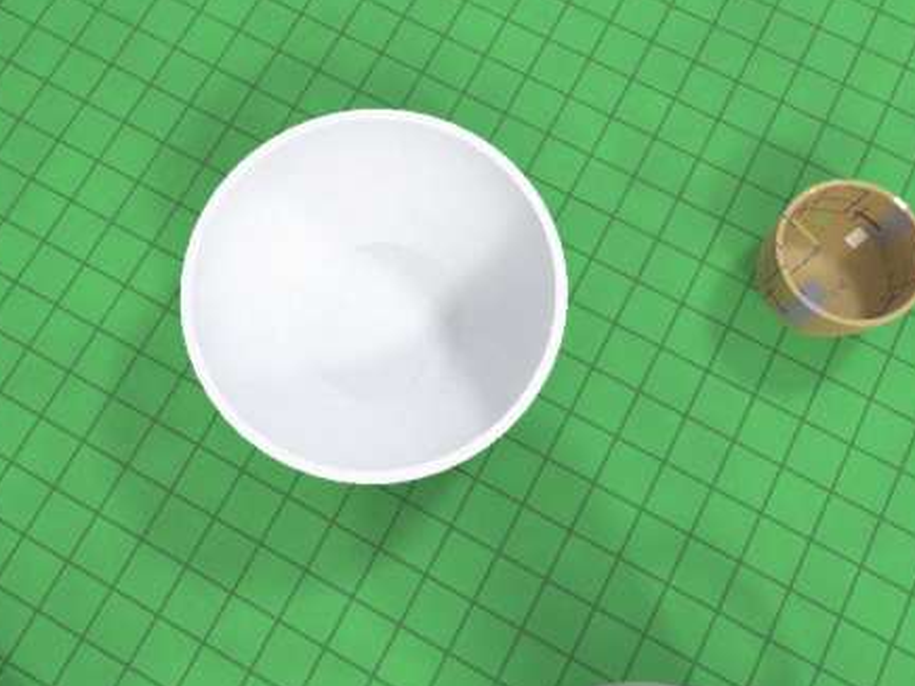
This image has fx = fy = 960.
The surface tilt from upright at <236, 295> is 35°.
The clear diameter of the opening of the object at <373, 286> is 123 mm.
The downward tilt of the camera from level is 78°.
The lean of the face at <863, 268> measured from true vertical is 90°.
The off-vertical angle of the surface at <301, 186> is 29°.
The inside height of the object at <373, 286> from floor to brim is 51 mm.
